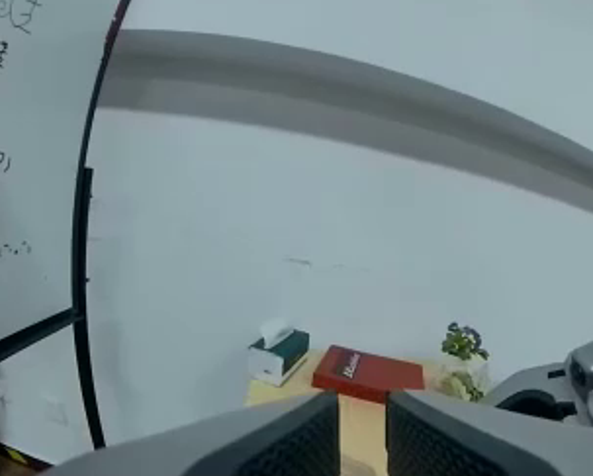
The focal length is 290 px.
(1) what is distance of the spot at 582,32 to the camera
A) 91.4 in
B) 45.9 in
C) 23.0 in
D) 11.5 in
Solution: C
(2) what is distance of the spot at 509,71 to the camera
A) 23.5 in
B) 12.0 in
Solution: A
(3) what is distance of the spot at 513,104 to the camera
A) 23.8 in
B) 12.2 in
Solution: A
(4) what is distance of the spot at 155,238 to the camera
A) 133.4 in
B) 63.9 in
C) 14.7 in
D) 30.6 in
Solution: D
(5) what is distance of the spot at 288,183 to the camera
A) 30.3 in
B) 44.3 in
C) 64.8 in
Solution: A
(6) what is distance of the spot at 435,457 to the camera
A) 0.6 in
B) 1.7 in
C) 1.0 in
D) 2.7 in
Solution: D
